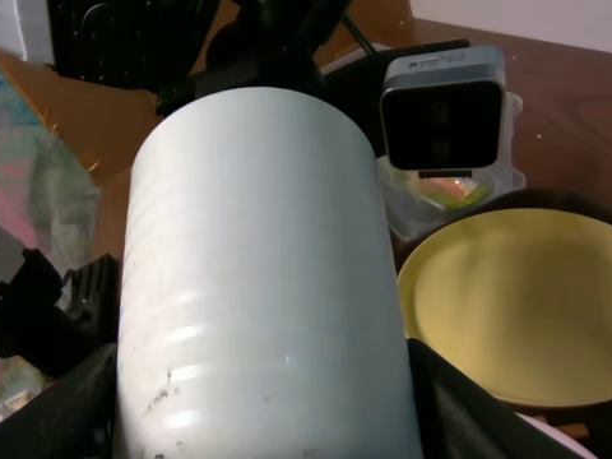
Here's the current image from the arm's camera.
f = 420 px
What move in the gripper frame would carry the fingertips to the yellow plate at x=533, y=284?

Right by 22.5 cm; down by 10.9 cm; forward by 21.3 cm.

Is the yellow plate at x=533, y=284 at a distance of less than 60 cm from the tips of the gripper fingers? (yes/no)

Yes.

